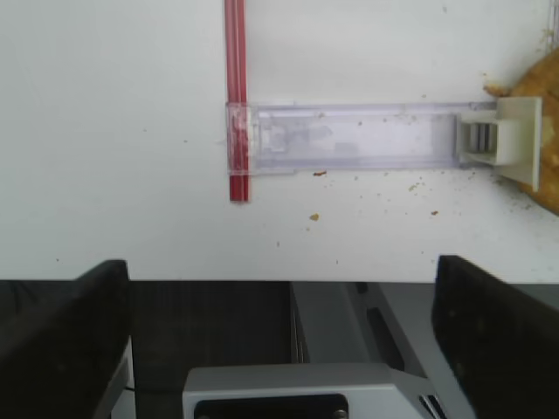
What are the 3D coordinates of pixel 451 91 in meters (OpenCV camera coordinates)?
(0.090, -0.052, 0.226)

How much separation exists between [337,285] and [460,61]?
15.3cm

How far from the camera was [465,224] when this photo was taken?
0.24 m

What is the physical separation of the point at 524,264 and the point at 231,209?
169mm

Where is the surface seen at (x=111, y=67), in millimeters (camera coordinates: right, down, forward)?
(-89, -64, 227)

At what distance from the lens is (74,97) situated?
0.23 meters

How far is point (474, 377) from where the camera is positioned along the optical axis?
10.0cm

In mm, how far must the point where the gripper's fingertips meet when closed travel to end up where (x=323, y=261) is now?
128

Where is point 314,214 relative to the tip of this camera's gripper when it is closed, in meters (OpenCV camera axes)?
(0.018, -0.014, 0.120)

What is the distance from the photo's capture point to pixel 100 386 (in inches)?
4.06

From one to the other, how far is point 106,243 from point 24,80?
9.7 cm

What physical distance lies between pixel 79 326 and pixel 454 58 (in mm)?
210

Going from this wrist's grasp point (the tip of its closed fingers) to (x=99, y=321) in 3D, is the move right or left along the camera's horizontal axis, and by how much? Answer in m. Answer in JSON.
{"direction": "left", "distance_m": 0.044}

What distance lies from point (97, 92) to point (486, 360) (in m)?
0.22

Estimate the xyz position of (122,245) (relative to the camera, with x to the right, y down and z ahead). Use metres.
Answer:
(-0.090, 0.032, 0.246)

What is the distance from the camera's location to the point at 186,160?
9.29 inches

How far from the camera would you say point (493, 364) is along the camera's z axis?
0.09 m

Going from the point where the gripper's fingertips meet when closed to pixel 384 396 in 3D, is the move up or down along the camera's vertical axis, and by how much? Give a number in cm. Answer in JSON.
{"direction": "down", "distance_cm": 8.4}

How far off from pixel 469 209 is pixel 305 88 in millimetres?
113

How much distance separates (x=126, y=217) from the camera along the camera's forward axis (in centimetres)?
24.3

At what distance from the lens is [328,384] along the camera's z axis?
0.768 ft

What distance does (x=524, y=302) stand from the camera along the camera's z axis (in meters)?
0.09
